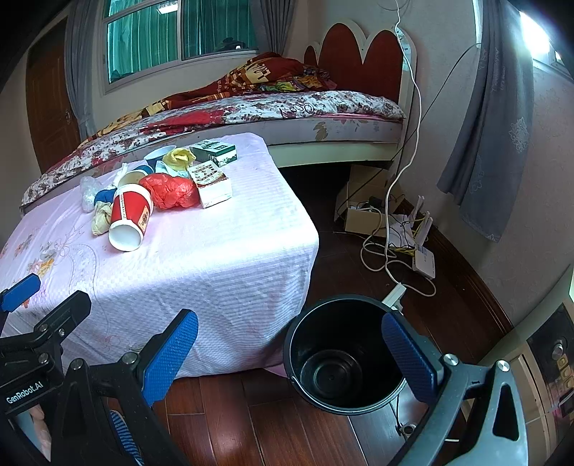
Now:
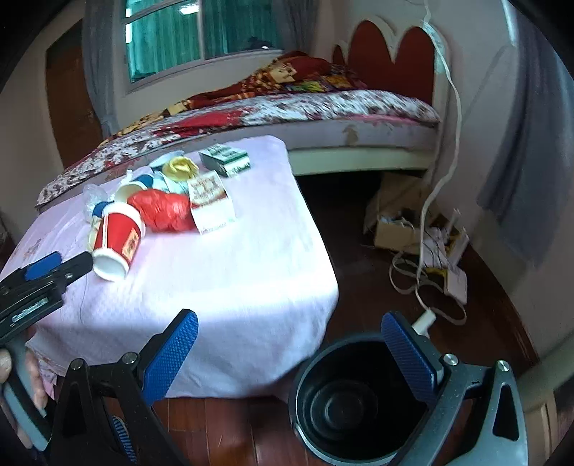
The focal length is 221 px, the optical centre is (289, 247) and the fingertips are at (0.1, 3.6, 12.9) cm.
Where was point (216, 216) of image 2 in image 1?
[217, 193]
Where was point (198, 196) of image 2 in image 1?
[200, 179]
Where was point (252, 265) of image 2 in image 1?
[252, 226]
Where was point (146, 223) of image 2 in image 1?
[155, 202]
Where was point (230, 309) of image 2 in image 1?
[238, 259]
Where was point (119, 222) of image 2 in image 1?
[134, 199]
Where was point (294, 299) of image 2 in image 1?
[287, 247]
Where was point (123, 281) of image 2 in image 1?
[138, 250]
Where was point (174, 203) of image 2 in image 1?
[181, 184]
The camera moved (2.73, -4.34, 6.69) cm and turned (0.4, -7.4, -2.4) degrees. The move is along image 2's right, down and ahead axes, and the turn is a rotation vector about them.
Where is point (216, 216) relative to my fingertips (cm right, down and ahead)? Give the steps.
In image 1: (217, 193)
Lens distortion: small
Without the rotation = (217, 193) rotated by (-0.4, 7.4, 2.4) degrees = (250, 194)
Parallax in x = 250 - 216 = 34 px
Pixels from centre = 250 - 289 = -39 px
Depth = (focal length * move right - pixels from centre * move ahead) / parallax = (221 * 2.73 - (-39) * 6.69) / 34 = (603.33 - (-260.91)) / 34 = 864.24 / 34 = 25.4 cm
Right of the camera: about -8.8 cm
Down from the camera: about -3.7 cm
From the fingertips = (right, down, depth) - fingertips = (-8.8, -3.7, 25.4) - (0.1, 3.6, 12.9) = (-8.9, -7.3, 12.5) cm
Would the fingertips close on that exact spot? no
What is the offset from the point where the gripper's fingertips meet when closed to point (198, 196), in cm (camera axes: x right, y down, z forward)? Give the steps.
In image 1: (200, 179)
Lens distortion: small
Without the rotation = (200, 179) rotated by (-0.4, 7.4, 2.4) degrees = (235, 181)
Parallax in x = 235 - 198 = 37 px
Pixels from centre = 235 - 289 = -54 px
Depth = (focal length * move right - pixels from centre * move ahead) / parallax = (221 * 2.73 - (-54) * 6.69) / 37 = (603.33 - (-361.26)) / 37 = 964.59 / 37 = 26.1 cm
Right of the camera: about -11.5 cm
Down from the camera: about -6.5 cm
From the fingertips = (right, down, depth) - fingertips = (-11.5, -6.5, 26.1) - (0.1, 3.6, 12.9) = (-11.6, -10.1, 13.2) cm
Would the fingertips close on that exact spot? no
